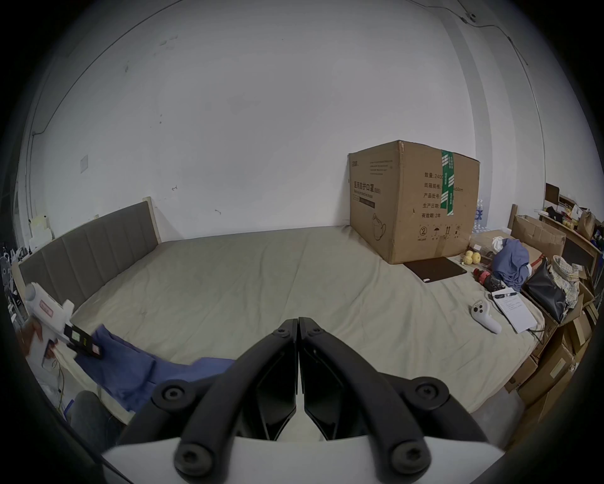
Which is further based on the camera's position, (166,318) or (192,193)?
(192,193)

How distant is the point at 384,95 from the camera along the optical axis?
905 millimetres

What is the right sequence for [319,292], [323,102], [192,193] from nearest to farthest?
1. [319,292]
2. [323,102]
3. [192,193]

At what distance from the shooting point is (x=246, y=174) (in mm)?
1082

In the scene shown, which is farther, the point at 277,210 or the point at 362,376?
the point at 277,210

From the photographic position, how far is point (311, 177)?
112.5 cm

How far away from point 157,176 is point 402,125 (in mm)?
1865

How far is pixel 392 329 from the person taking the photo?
1.257ft

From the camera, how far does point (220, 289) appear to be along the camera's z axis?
1.917 feet

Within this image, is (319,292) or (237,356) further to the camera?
(319,292)

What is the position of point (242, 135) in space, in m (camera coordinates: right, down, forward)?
(-0.387, -0.687, 0.985)

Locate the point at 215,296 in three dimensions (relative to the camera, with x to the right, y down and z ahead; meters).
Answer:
(-0.297, 0.183, 0.548)

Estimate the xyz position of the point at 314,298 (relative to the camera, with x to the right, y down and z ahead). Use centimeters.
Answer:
(3.8, 17.1, 52.7)

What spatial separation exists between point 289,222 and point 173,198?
89.9 cm

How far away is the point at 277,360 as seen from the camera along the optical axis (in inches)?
2.74

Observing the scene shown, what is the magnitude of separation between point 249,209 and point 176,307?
820 mm

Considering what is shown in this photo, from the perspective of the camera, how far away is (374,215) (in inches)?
32.52

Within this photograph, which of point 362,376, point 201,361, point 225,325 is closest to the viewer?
point 362,376

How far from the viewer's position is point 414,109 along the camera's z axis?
94.0 centimetres

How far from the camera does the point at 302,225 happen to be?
1239 millimetres

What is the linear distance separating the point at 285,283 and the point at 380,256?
0.46m

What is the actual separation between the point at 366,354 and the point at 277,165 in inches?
43.16

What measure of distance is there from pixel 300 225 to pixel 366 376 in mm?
1199
